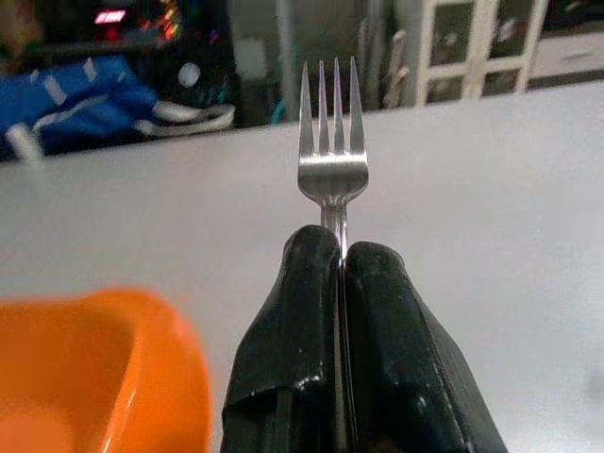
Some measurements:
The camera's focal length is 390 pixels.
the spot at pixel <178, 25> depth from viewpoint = 102.6 cm
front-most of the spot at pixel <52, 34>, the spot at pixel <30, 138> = the spot at pixel <30, 138>
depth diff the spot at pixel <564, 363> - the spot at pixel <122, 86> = -44.2 cm
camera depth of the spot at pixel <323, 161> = 13.5 cm
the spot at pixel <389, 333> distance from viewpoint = 6.3 cm
